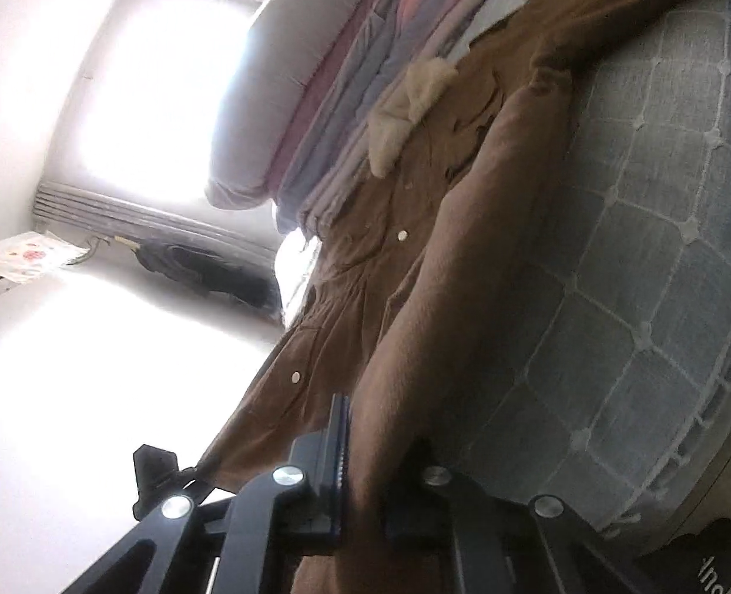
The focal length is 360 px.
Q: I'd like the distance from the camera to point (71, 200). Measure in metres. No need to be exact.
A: about 2.27 metres
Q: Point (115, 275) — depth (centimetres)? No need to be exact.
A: about 240 centimetres
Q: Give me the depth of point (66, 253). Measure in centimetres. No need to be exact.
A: about 196 centimetres
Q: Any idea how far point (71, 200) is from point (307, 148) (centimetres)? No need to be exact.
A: about 272 centimetres
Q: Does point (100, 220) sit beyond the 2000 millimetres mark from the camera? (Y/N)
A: Y
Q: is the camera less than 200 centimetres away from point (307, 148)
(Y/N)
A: Y
